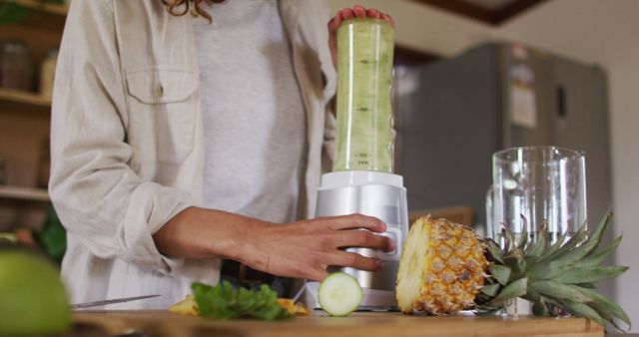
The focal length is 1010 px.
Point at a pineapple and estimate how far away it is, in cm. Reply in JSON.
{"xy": [504, 272], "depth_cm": 119.9}
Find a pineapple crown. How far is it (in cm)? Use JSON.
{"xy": [553, 273], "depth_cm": 121.1}
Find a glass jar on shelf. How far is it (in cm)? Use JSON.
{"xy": [48, 73], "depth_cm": 288.7}
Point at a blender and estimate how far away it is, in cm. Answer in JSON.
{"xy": [366, 154], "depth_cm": 132.8}
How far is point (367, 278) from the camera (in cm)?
125.7
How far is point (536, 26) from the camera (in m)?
3.957
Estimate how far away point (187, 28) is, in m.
1.471
